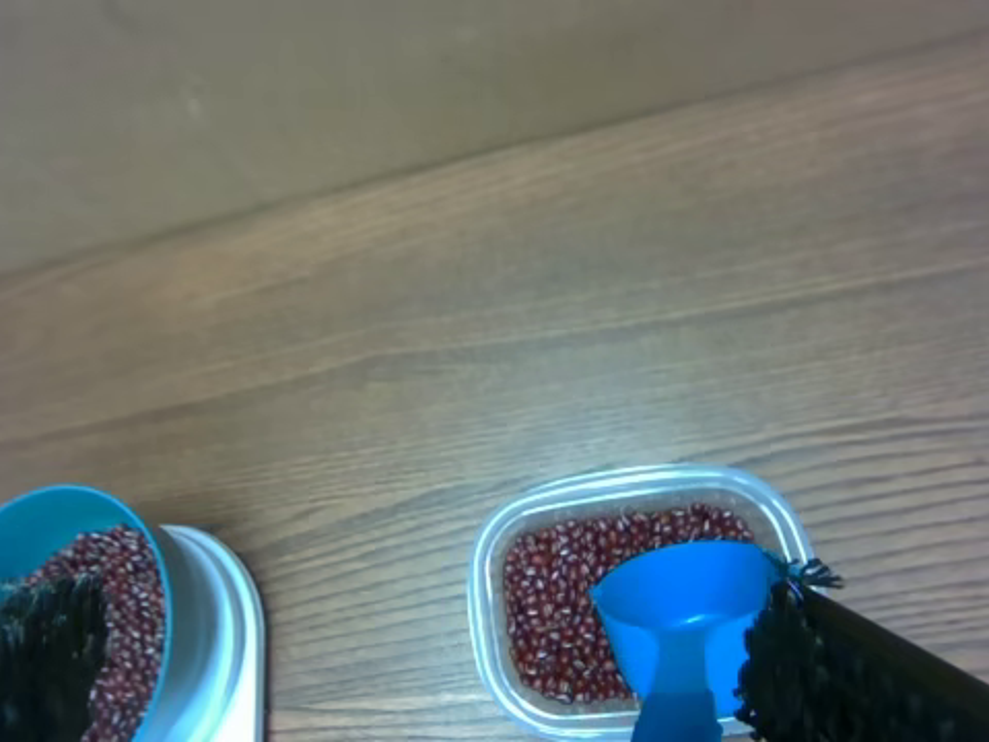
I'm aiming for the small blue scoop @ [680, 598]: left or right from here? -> Measured against the claw, the small blue scoop @ [680, 598] lies right.
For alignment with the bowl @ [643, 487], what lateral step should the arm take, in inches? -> Taken left-right from the claw, the bowl @ [643, 487] is located 4.0 in right.
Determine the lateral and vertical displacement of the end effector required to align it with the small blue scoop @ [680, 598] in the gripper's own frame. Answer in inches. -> To center the small blue scoop @ [680, 598] on the tool axis, the gripper moves 4.2 in right and 5.6 in down.
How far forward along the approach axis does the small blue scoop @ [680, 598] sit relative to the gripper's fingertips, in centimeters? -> In the pointing direction, the distance still to close between the jaws and the small blue scoop @ [680, 598] is 15.2 cm.
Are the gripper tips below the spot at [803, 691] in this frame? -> No.
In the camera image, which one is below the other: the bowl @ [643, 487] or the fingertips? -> The fingertips appear below the bowl @ [643, 487] in the camera image.
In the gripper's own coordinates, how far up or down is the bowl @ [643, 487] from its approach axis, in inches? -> The up/down offset of the bowl @ [643, 487] from the tool axis, in the gripper frame, is 4.8 in down.
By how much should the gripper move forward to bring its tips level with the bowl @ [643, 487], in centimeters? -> To be level with the bowl @ [643, 487], the gripper must still advance 20.6 cm.
